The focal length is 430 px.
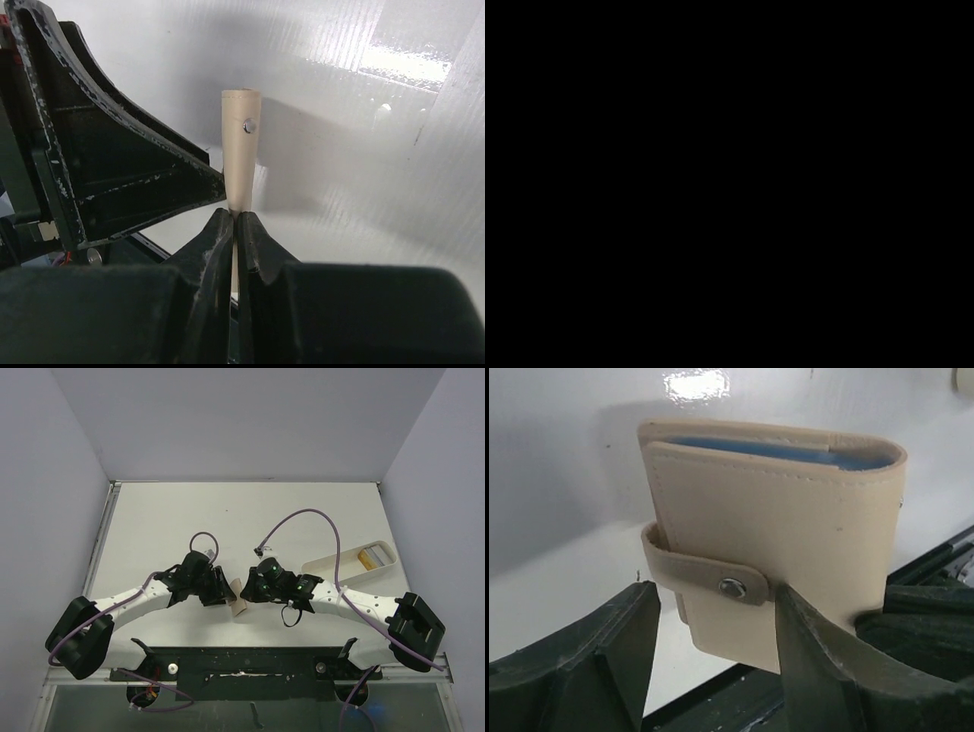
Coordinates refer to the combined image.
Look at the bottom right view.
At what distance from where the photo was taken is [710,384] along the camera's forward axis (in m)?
0.173

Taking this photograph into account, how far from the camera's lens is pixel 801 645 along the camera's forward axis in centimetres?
9.4

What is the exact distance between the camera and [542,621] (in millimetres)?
177

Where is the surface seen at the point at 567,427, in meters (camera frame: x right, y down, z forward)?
(-0.057, -0.042, 0.146)

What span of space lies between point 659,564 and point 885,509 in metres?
0.076

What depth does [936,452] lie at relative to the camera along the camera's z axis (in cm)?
33.5

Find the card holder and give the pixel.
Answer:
(778, 528)

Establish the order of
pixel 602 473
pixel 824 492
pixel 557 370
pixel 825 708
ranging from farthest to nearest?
pixel 602 473, pixel 557 370, pixel 824 492, pixel 825 708

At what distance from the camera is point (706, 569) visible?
143mm

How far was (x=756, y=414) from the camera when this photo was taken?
0.645ft

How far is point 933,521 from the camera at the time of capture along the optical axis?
0.405m

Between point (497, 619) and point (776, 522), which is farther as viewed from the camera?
point (497, 619)

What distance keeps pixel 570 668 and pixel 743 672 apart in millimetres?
245

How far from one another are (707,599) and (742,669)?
165 mm

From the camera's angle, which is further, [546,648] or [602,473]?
[602,473]

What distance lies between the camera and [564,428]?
14.6 cm

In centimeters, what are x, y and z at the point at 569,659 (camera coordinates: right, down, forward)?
(-3.0, 2.1, 8.0)
